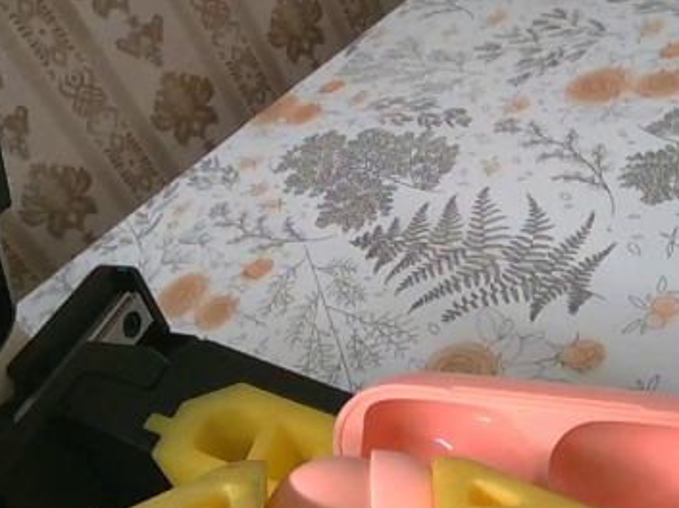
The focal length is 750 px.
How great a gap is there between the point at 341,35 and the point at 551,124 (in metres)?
0.358

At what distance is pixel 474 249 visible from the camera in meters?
0.418

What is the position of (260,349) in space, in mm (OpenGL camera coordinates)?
(-44, -53, -429)

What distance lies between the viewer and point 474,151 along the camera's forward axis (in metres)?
0.487

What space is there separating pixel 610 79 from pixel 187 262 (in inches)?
12.22

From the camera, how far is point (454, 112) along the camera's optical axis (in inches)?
20.93

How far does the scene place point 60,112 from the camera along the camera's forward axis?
24.89 inches

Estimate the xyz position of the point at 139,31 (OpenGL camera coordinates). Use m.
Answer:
(-0.176, 0.196, -0.651)

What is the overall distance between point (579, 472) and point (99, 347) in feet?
0.299

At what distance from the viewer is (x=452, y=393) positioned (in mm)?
107

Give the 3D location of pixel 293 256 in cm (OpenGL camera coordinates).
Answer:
(-2.9, -0.1, -48.2)

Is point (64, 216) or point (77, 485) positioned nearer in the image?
point (77, 485)

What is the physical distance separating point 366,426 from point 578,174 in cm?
35.2

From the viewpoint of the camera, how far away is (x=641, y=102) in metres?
0.454

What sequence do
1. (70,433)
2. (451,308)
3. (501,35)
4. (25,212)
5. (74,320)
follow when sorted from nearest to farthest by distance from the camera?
(70,433)
(74,320)
(451,308)
(501,35)
(25,212)

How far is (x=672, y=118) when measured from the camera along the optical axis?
43.2cm

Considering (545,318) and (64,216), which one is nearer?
(545,318)

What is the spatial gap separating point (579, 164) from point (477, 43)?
200mm

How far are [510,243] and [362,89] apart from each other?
254 millimetres

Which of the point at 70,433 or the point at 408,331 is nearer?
the point at 70,433

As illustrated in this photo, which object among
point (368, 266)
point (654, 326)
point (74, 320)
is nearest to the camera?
point (74, 320)

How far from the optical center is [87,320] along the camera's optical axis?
6.29 inches

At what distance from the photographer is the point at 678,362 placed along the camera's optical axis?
31.5cm
